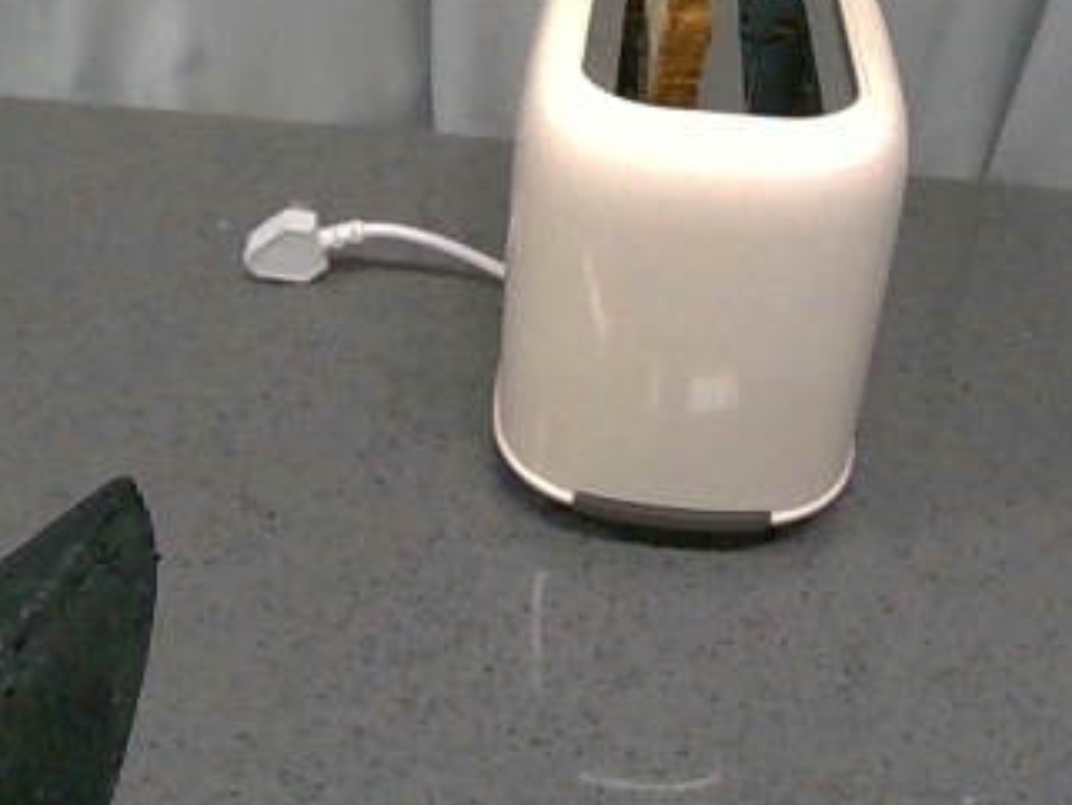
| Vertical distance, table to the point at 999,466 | 0.0cm |
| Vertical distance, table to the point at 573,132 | 16.0cm |
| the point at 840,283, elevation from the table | 11.7cm |
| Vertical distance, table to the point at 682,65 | 17.7cm |
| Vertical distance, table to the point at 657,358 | 8.9cm |
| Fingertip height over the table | 27.5cm |
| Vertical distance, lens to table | 34.6cm |
